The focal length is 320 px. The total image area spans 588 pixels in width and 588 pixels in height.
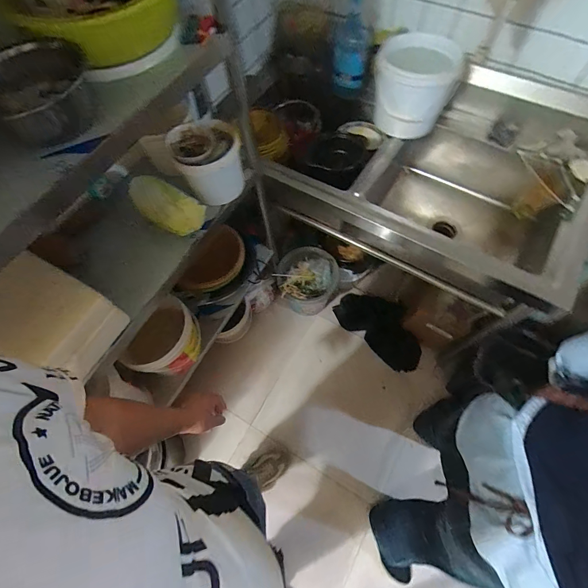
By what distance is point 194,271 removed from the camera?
3.701ft

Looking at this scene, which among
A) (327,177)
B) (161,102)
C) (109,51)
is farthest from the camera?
(327,177)

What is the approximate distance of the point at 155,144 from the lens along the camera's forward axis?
32.20 inches

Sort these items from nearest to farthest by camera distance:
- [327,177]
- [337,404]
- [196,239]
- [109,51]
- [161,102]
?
[109,51] → [161,102] → [196,239] → [327,177] → [337,404]

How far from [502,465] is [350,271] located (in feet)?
3.531

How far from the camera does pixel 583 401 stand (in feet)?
1.381

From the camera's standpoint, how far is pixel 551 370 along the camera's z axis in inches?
23.85

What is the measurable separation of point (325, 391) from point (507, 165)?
1163 mm

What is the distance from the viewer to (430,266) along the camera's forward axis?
1.086 m

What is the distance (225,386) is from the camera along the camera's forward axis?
1507 mm

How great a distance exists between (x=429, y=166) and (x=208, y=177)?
84.7 cm

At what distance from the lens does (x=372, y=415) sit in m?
1.484

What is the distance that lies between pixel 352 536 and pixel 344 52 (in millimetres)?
1744

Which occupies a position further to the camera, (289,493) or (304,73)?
(289,493)

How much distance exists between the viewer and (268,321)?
1.641m

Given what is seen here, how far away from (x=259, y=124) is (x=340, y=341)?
1028 mm

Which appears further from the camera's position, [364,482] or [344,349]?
[344,349]

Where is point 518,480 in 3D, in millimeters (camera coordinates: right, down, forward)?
(334, 276, 482)

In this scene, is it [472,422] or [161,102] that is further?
[161,102]

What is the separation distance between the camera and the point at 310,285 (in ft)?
4.885

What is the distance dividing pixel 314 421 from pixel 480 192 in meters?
1.170

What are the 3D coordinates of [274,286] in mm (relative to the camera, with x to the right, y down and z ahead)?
(-95, -35, 1563)

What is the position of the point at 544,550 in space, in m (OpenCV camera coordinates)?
(0.337, 0.346, 0.438)
